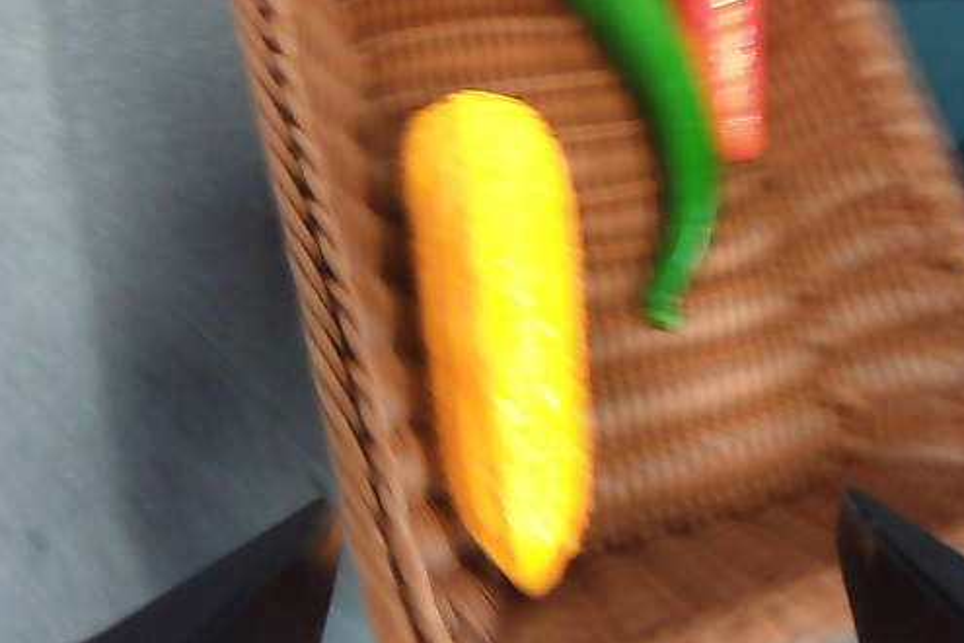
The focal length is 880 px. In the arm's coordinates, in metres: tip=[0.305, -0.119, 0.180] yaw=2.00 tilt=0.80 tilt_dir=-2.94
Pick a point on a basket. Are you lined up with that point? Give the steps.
Basket: at (855, 345)
Where the gripper would land if lowered vertically: (496, 603)
Offset right in the image ≈ 0.114 m
Offset up in the image ≈ 0.082 m
Image right, in the arm's axes = (cos(yaw), sin(yaw)) = (cos(2.00), sin(2.00)) = (-0.416, 0.909)
Image up, in the arm's axes = (-sin(yaw), cos(yaw)) = (-0.909, -0.416)
Move = offset right · image right + offset up · image up = 0.114 · (-0.416, 0.909) + 0.082 · (-0.909, -0.416) = (-0.122, 0.070) m
Goal = tip + move = (0.305, -0.119) + (-0.122, 0.070) = (0.183, -0.049) m
Length of the move = √((-0.122)² + 0.070²) = 0.141 m
Lined up (within 0.02 m)? 0.141 ≥ 0.02, so no
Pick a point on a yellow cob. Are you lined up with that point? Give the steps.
Yellow cob: at (487, 188)
Where the gripper would land if lowered vertically: (496, 603)
Offset right in the image ≈ -0.010 m
Offset up in the image ≈ 0.106 m
Image right, in the arm's axes = (cos(yaw), sin(yaw)) = (cos(2.00), sin(2.00)) = (-0.416, 0.909)
Image up, in the arm's axes = (-sin(yaw), cos(yaw)) = (-0.909, -0.416)
Move = offset right · image right + offset up · image up = -0.010 · (-0.416, 0.909) + 0.106 · (-0.909, -0.416) = (-0.092, -0.053) m
Goal = tip + move = (0.305, -0.119) + (-0.092, -0.053) = (0.213, -0.172) m
Length of the move = √((-0.092)² + (-0.053)²) = 0.106 m
Lined up (within 0.02 m)? 0.106 ≥ 0.02, so no
